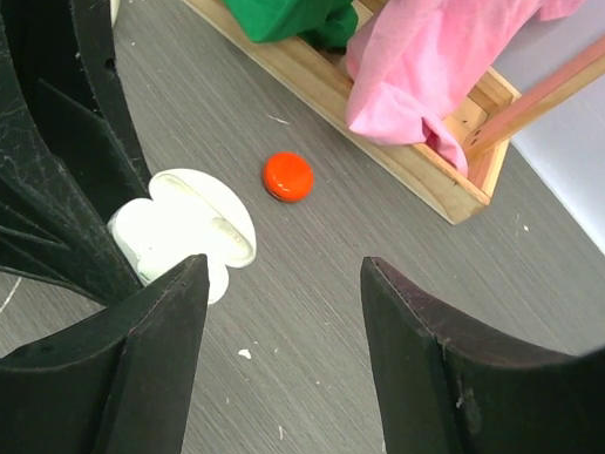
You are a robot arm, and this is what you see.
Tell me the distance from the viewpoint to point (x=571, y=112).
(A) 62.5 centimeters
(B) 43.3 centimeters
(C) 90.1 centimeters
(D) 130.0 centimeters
(A) 62.5 centimeters
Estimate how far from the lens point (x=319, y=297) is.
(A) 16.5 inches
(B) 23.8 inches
(A) 16.5 inches
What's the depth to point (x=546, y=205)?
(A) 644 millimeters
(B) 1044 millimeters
(A) 644 millimeters
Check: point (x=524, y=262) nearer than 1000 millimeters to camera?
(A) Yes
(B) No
(A) Yes
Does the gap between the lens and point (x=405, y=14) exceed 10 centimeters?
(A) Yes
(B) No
(A) Yes
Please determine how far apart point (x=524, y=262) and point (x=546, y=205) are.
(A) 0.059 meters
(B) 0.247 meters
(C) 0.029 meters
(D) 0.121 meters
(D) 0.121 meters
